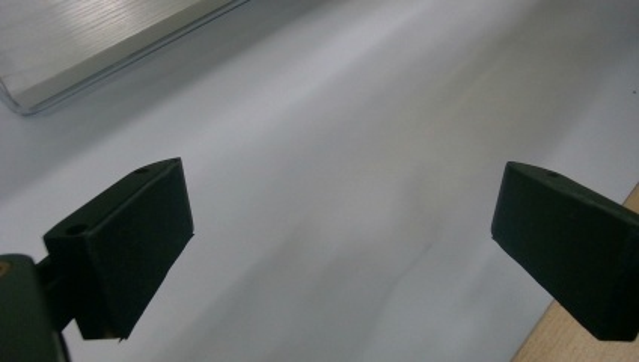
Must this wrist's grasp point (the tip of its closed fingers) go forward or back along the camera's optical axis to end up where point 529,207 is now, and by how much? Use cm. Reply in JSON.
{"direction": "back", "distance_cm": 3.3}

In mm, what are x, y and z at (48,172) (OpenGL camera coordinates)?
(-132, 4, -158)

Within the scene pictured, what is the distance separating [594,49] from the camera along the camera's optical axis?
0.192 metres

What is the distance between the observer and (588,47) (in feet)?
0.633

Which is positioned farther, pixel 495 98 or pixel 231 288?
pixel 495 98

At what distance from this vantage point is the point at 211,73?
0.191 metres

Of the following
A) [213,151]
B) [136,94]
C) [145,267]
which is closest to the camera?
[145,267]

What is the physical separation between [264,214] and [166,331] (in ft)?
0.186

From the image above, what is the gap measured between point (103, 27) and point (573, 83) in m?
0.270

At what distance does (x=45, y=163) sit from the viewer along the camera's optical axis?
0.161 m

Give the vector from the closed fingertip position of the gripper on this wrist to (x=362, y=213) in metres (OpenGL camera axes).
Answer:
(0.009, -0.012, -0.031)

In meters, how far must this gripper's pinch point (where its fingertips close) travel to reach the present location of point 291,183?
0.046

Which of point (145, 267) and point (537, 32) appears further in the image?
point (537, 32)

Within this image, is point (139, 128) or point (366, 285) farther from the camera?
point (139, 128)

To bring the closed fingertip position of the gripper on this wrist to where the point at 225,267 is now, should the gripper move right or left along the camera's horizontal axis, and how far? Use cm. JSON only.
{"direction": "left", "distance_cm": 4.8}

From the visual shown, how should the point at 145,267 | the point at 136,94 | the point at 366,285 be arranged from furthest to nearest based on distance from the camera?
the point at 136,94
the point at 366,285
the point at 145,267

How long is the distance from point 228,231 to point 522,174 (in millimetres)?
109

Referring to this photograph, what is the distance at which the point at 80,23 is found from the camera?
0.638ft

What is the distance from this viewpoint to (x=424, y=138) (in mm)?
162

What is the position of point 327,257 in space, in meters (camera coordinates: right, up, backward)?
(0.003, -0.031, -0.132)

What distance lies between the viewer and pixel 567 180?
75 millimetres

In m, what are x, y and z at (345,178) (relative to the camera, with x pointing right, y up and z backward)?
(0.012, 0.001, -0.151)

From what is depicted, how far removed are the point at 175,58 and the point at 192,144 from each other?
0.231 feet

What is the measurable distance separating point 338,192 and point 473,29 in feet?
0.480

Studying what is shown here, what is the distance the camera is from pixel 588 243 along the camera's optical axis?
6.4cm

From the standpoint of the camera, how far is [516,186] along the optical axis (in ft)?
0.271

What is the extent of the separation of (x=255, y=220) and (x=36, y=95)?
139 mm
